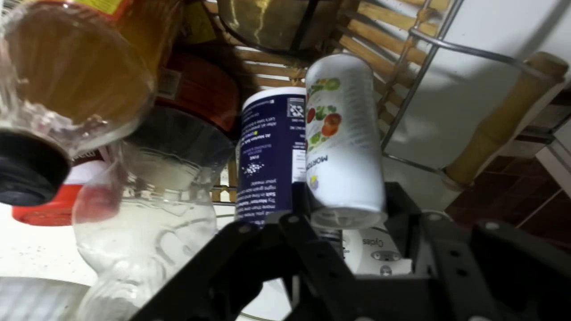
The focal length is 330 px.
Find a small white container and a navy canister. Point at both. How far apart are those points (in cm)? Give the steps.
Small white container: pixel (344, 142), depth ≈ 15.9 cm
Navy canister: pixel (270, 152), depth ≈ 23.5 cm
Gap across the image ≈ 4.0 cm
Depth gap = 23.5 - 15.9 = 7.6 cm
Total distance = sqrt(gap across the image^2 + depth gap^2) = sqrt(4.0^2 + 7.6^2) = 8.6 cm
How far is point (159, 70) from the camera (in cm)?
17.8
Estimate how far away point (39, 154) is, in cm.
11.6
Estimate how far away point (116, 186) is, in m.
0.187
